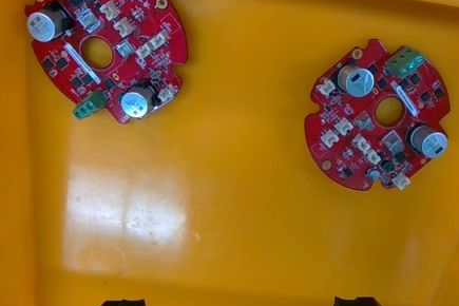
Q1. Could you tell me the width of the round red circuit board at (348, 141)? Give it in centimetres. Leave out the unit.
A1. 9.1

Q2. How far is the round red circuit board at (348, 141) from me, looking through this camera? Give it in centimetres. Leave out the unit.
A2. 25.0

